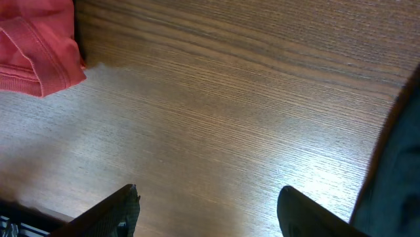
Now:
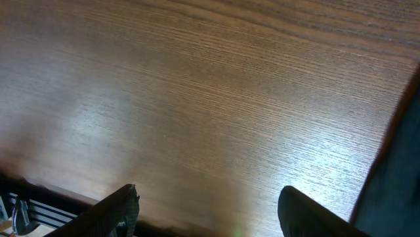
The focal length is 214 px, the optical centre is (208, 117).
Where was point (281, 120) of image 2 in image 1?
[272, 148]
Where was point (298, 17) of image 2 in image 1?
[286, 56]
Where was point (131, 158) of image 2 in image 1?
[127, 182]
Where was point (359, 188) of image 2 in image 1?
[349, 214]
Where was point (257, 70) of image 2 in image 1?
[249, 101]
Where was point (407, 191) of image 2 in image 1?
[394, 218]
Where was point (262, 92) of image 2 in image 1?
[255, 122]
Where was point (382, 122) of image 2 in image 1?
[366, 152]
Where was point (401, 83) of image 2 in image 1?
[380, 117]
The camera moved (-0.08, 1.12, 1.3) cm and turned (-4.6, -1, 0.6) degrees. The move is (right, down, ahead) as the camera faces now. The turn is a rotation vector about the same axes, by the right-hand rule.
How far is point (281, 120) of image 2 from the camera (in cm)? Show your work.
In image 1: (272, 148)
Lens distortion: small
Corrected for the turn = (272, 148) rotated by (4.6, 1, -0.6) degrees = (276, 130)
Disparity in y = 130 - 120 = 10 px
Pixels from centre = 130 - 117 = 13 px
Depth = (focal length * move down - pixels from centre * move ahead) / disparity = (214 * 1.12 - 13 * 1.3) / 10 = (239.68 - 16.9) / 10 = 222.78 / 10 = 22.3 cm
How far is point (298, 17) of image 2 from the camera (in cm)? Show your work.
In image 1: (286, 56)
Lens distortion: small
Corrected for the turn = (286, 56) rotated by (4.6, 1, -0.6) degrees = (292, 36)
Disparity in y = 36 - 17 = 19 px
Pixels from centre = 36 - 117 = -81 px
Depth = (focal length * move down - pixels from centre * move ahead) / disparity = (214 * 1.12 - (-81) * 1.3) / 19 = (239.68 - (-105.3)) / 19 = 344.98 / 19 = 18.2 cm
